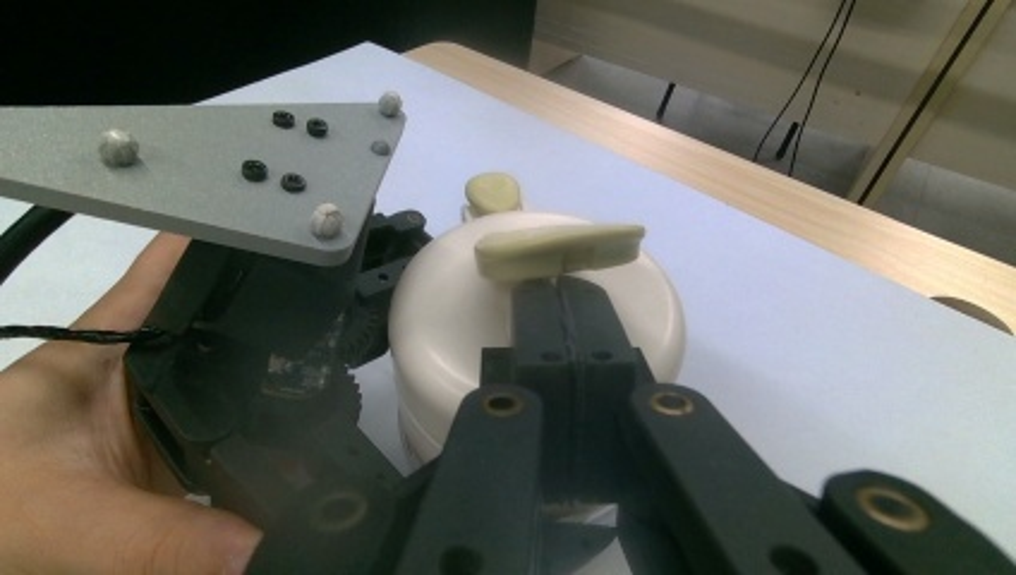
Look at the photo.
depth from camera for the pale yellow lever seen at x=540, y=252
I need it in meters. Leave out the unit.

0.106

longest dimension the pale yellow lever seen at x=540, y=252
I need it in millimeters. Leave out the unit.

33

